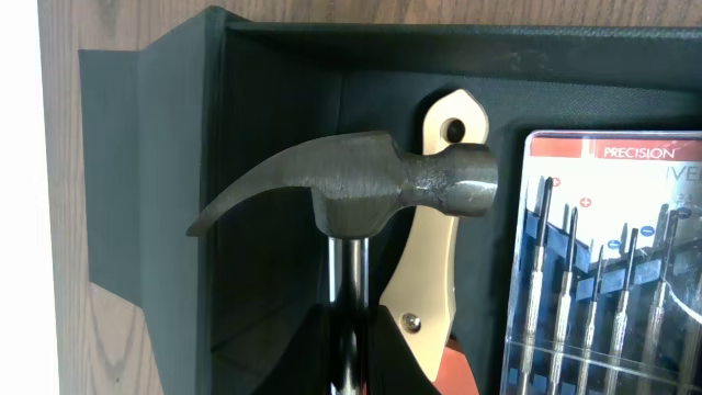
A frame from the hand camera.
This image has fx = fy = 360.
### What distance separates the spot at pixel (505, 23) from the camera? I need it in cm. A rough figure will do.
15 cm

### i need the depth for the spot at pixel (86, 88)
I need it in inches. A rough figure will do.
11 in

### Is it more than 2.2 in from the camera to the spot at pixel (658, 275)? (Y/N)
Y

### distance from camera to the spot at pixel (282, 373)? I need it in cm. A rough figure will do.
6 cm

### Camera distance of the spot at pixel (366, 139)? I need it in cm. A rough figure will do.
9 cm

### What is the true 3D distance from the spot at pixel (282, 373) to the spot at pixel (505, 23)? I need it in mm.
156 mm

